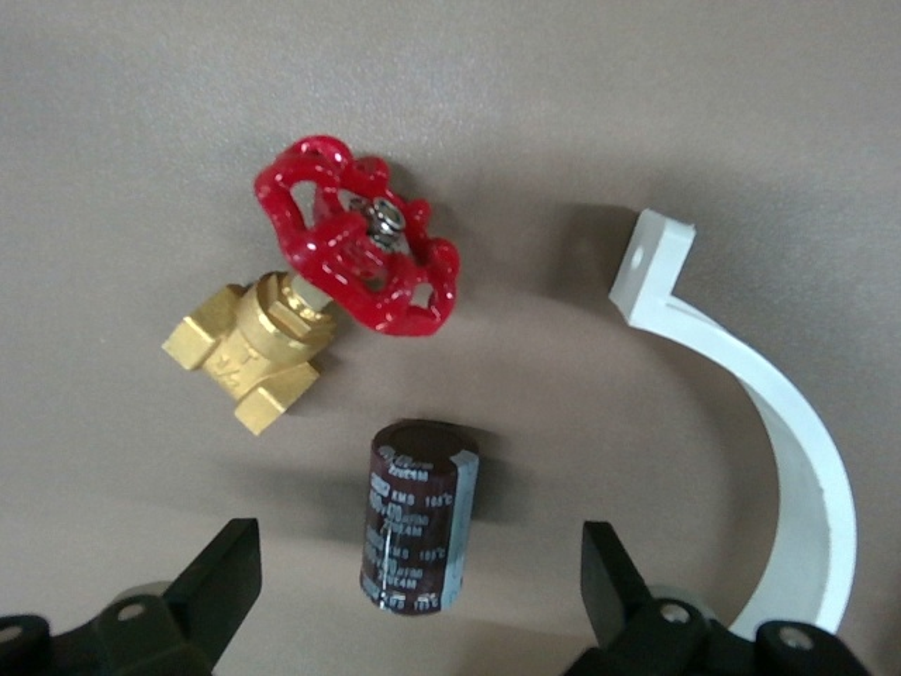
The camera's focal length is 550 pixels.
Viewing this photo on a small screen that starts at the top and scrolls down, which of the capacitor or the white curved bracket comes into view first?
The capacitor
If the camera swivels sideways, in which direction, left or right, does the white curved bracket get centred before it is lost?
Right
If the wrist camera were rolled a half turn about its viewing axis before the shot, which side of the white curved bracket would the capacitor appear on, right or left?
Right
